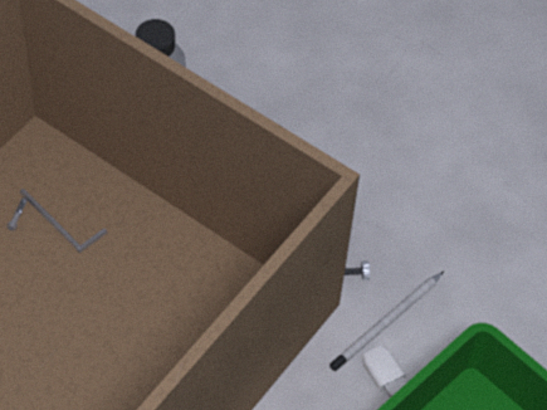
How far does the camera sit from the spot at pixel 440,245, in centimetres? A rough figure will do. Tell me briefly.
Maybe 117 centimeters.

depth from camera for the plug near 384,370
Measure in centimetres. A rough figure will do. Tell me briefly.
It's about 110 centimeters away.

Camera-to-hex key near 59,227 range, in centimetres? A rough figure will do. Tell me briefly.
Maybe 116 centimeters.

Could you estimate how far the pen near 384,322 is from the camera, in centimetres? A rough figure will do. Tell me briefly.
About 112 centimeters from the camera.

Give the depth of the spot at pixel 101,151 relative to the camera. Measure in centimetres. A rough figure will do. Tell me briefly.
Roughly 119 centimeters from the viewpoint.

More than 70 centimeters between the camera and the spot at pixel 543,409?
Yes

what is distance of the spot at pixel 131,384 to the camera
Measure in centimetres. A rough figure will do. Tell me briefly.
About 109 centimeters from the camera.

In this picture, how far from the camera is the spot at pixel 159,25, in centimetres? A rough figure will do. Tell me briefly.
Approximately 114 centimeters.

